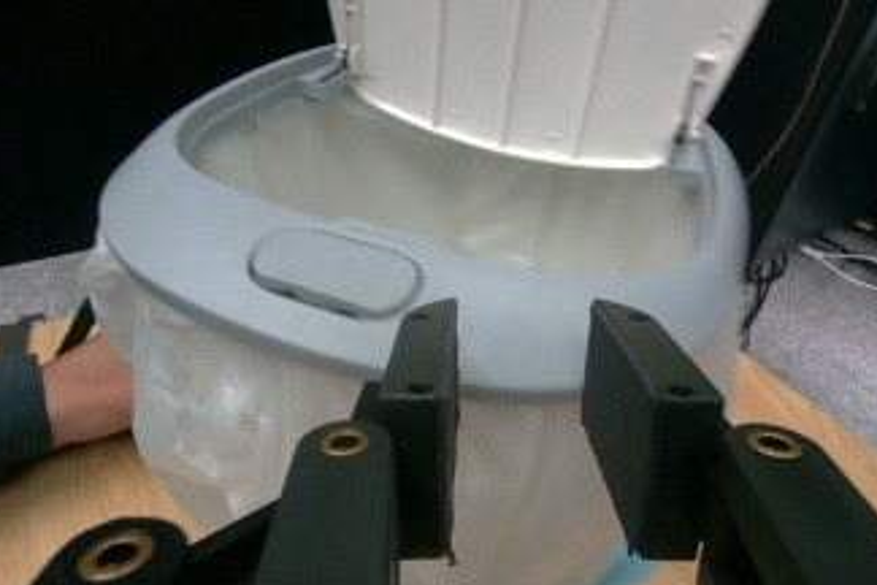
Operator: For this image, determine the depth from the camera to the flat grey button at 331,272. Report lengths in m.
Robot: Around 0.136 m.
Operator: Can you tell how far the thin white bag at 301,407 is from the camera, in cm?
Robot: It's about 14.2 cm away.
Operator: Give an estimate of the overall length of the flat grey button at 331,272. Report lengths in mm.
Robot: 41 mm.
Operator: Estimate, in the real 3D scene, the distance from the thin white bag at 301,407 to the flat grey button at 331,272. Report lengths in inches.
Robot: Just about 1.3 in.
